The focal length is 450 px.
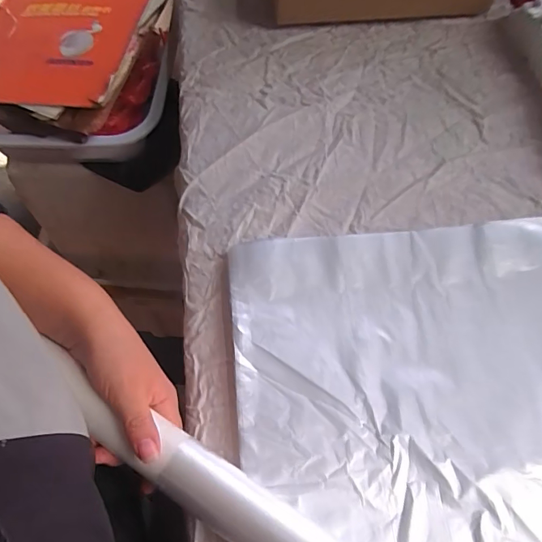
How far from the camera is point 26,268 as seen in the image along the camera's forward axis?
0.30 meters

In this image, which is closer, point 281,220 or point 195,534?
point 195,534

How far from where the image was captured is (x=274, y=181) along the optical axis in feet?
1.49

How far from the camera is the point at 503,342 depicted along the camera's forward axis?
1.220 feet

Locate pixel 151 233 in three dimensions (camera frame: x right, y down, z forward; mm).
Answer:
(-215, -63, 777)

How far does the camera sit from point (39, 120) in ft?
1.81

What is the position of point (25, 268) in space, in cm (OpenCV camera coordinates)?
(-17.4, -0.1, 29.8)

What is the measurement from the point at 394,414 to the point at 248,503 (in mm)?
131

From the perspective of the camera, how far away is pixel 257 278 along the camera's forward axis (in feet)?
1.27

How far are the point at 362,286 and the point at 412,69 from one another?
0.29 meters

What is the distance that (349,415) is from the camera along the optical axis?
0.33m

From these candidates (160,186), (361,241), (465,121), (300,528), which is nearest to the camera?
(300,528)

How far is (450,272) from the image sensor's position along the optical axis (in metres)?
0.40

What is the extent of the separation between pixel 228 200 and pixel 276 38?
0.25 metres

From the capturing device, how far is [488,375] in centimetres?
35.8

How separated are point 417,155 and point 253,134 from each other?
0.549ft

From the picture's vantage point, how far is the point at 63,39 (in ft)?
1.95

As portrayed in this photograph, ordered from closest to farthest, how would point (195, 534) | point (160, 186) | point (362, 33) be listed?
point (195, 534) < point (362, 33) < point (160, 186)

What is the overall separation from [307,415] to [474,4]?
551 millimetres

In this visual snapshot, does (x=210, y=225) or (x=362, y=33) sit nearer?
(x=210, y=225)

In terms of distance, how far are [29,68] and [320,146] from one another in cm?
41.3

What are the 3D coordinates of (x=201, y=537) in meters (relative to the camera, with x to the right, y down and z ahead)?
(-0.050, 0.189, 0.297)

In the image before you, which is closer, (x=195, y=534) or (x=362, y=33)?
(x=195, y=534)
